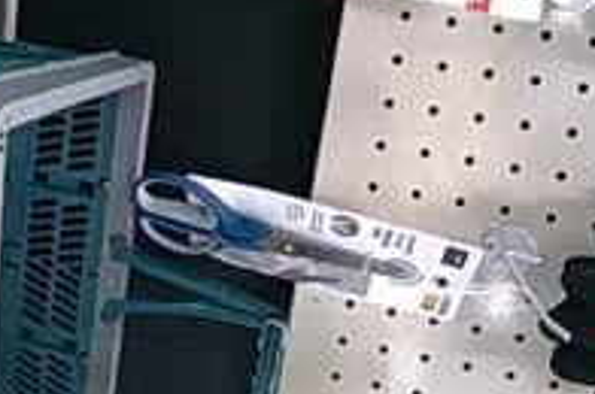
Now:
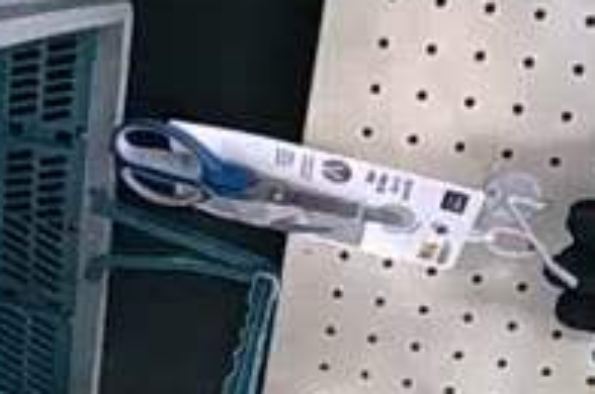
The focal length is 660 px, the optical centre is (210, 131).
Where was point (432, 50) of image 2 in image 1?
[434, 111]
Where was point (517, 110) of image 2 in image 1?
[514, 169]
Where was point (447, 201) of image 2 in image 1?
[448, 256]
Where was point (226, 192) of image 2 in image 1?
[239, 243]
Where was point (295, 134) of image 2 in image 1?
[305, 189]
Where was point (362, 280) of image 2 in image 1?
[367, 328]
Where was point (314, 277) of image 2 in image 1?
[320, 325]
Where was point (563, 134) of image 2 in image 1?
[558, 193]
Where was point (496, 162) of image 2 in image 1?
[494, 217]
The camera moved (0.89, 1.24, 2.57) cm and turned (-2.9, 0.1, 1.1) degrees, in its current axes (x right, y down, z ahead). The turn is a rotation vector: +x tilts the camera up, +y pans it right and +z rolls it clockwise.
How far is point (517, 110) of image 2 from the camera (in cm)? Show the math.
Same point in image 1: (514, 169)
Lens distortion: small
Without the rotation = (514, 169) rotated by (2.9, -0.1, -1.1) degrees = (513, 130)
Parallax in y = 130 - 110 = 20 px
Pixels from centre = 130 - 131 = -1 px
Depth = (focal length · move down - pixels from centre · move ahead) / parallax = (660 · 1.24 - (-1) · 2.57) / 20 = (818.4 - (-2.57)) / 20 = 820.97 / 20 = 41.0 cm
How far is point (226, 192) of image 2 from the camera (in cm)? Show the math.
Same point in image 1: (239, 243)
Lens distortion: small
Without the rotation = (239, 243) rotated by (2.9, -0.1, -1.1) degrees = (239, 208)
Parallax in y = 208 - 192 = 16 px
Pixels from centre = 208 - 131 = 77 px
Depth = (focal length · move down - pixels from centre · move ahead) / parallax = (660 · 1.24 - 77 · 2.57) / 16 = (818.4 - 197.89) / 16 = 620.51 / 16 = 38.8 cm
